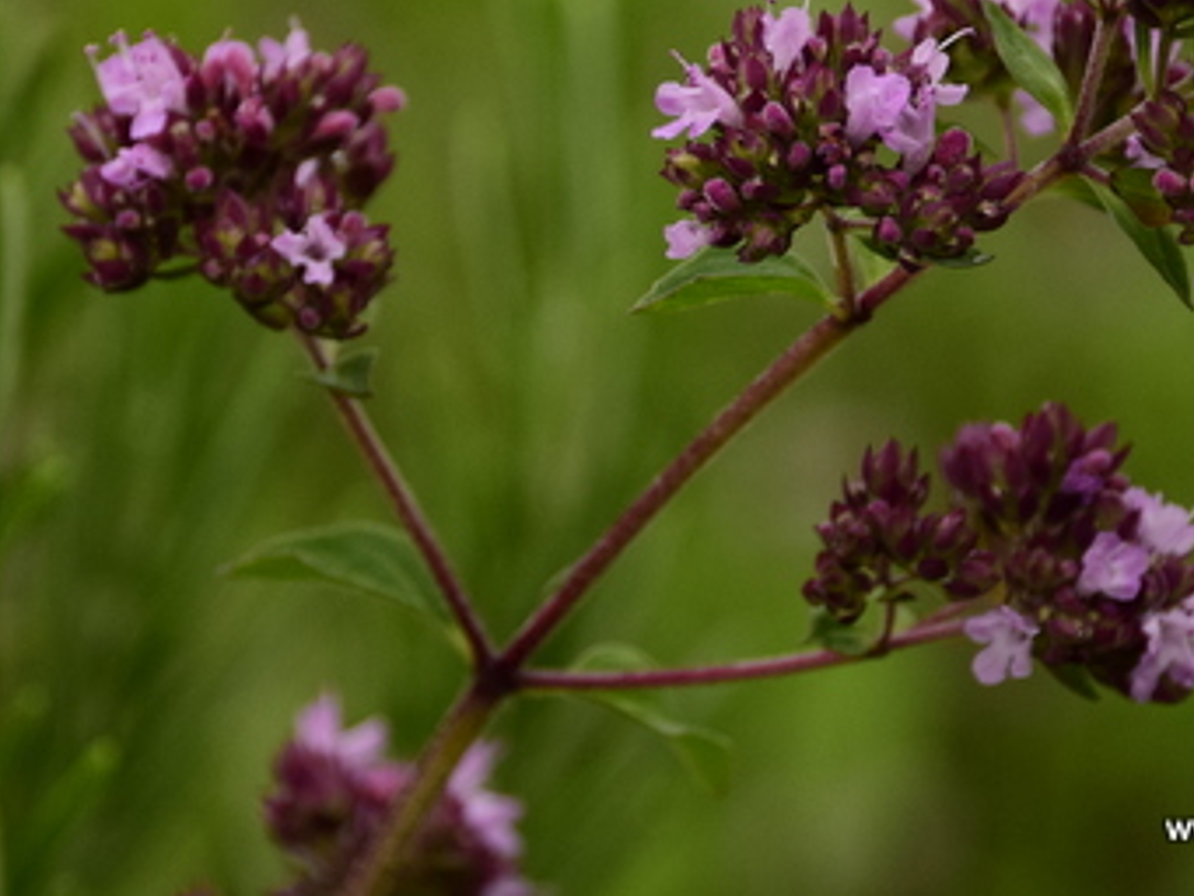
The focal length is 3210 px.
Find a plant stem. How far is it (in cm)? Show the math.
Location: (737, 666)
Edges: (519, 687), (957, 631)
Size in pixels = sqrt((957 - 519)**2 + (687 - 631)**2) = 442 px
Actual size ~ 2.4 cm
Distance from the camera = focal length * actual size / size in pixels = 3210 * 2.4 / 442 = 17.4 cm
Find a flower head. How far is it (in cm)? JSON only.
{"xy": [1034, 558], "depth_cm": 17.1}
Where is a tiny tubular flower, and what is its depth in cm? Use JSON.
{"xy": [1188, 642], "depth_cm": 17.3}
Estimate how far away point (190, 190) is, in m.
0.176
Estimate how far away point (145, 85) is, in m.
0.178
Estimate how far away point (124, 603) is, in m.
0.211
